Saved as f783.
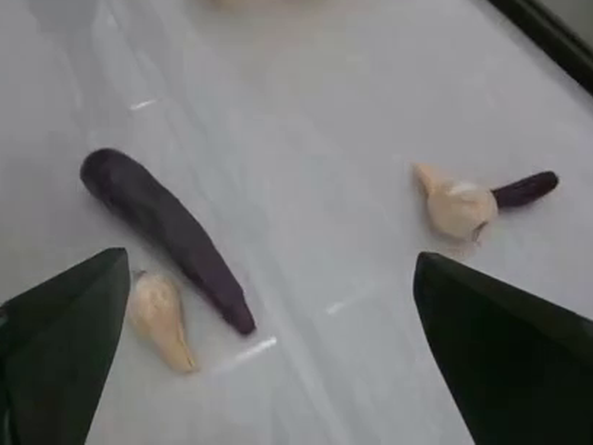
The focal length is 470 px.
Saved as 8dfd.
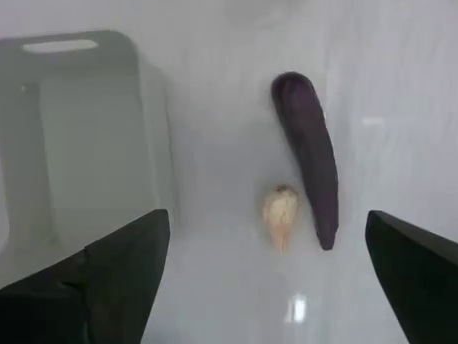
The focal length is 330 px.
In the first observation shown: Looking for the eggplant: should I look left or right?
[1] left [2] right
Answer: [1]
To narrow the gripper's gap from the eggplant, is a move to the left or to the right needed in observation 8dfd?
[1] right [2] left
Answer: [1]
